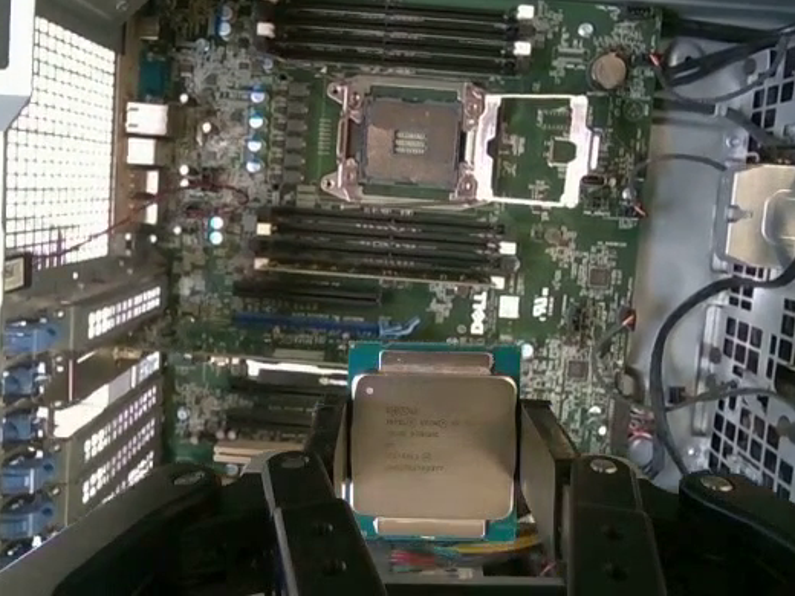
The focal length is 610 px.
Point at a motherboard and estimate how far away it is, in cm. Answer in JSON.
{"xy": [404, 164], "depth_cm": 36.4}
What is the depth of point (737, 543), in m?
0.10
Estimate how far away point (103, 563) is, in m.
0.08
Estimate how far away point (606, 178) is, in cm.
35.9
